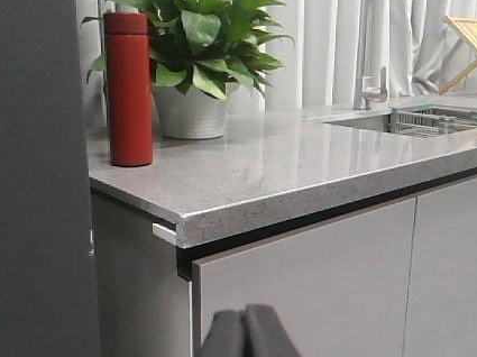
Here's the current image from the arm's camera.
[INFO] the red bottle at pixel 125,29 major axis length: 24.8 cm.
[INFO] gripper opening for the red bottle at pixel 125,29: 6.8 cm.
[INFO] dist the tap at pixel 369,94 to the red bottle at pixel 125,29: 102.9 cm.
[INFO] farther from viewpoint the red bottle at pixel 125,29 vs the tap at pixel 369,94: The tap.
